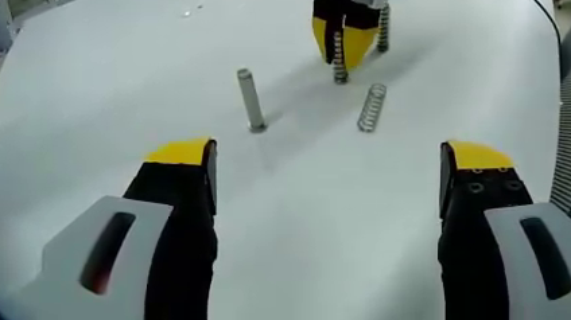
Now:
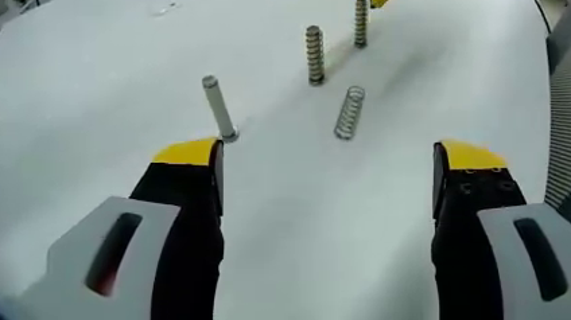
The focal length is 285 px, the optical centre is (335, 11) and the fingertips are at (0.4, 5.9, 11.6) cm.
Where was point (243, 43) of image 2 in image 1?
[269, 44]
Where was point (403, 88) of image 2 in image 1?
[423, 86]
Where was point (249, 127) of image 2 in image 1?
[277, 119]
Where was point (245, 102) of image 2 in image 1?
[274, 96]
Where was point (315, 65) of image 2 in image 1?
[340, 65]
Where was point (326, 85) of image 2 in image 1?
[350, 83]
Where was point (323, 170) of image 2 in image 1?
[344, 161]
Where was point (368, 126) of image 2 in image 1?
[389, 121]
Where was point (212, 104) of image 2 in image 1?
[244, 95]
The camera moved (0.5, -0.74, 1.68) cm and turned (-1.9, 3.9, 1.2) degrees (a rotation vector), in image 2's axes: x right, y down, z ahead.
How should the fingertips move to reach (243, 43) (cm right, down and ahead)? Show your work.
Same point in image 1: (269, 44)
Lens distortion: small
With the camera's turn undone = (269, 44) rotated by (1.9, -3.9, -1.2) degrees = (249, 37)
Disparity in x = 249 - 243 = 6 px, too small to triangulate
Estimated depth: about 34.3 cm
Right of the camera: about -11.6 cm
Down from the camera: about 4.0 cm
Offset = (right, down, depth) - fingertips = (-11.6, 4.0, 34.3) - (0.4, 5.9, 11.6) = (-12.0, -1.9, 22.7) cm
Between the fingers? no
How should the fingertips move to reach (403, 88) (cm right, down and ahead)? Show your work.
Same point in image 1: (423, 86)
Lens distortion: too large to triangulate
Estimated depth: about 25.5 cm
Right of the camera: about 6.4 cm
Down from the camera: about 7.1 cm
Offset = (right, down, depth) - fingertips = (6.4, 7.1, 25.5) - (0.4, 5.9, 11.6) = (6.0, 1.2, 13.9) cm
Between the fingers? no
